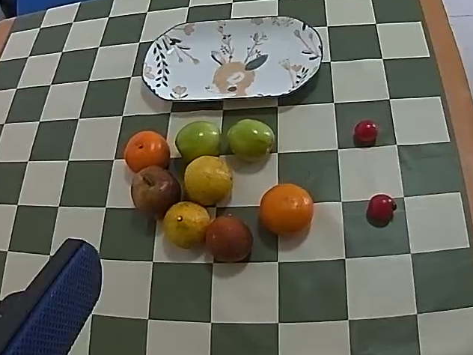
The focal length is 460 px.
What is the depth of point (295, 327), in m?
0.49
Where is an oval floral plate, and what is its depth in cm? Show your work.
Position in the image: (239, 56)
Opposite edges: (144, 62), (322, 54)
Span in the image = sqrt((322 - 144)**2 + (62 - 54)**2) = 178 px
True span ~ 28.0 cm
Distance = focal length * true span / span in the image = 460 * 28.0 / 178 = 72.4 cm
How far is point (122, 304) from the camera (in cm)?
51.4
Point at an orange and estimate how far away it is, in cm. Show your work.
Position in the image: (285, 211)
Opposite edges: (260, 208), (313, 208)
Span in the image = 313 - 260 = 53 px
True span ~ 6.3 cm
Distance = focal length * true span / span in the image = 460 * 6.3 / 53 = 54.7 cm
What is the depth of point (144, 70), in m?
0.69
